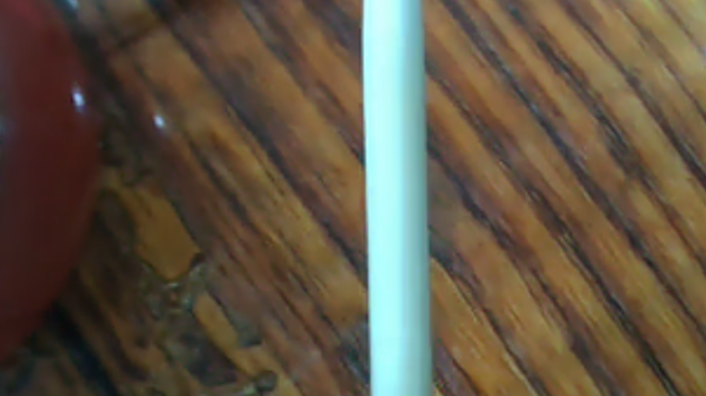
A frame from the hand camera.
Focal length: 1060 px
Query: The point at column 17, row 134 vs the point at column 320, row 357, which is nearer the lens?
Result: The point at column 17, row 134.
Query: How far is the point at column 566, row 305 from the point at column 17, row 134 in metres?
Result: 0.204 meters.
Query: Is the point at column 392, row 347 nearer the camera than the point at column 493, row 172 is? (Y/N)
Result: Y.
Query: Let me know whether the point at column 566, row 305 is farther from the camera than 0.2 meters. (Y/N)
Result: Y.
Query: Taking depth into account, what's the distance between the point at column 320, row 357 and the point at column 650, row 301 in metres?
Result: 0.127 meters.
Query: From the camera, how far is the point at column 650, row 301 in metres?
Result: 0.394 meters.
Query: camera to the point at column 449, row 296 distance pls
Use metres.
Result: 0.397 meters.
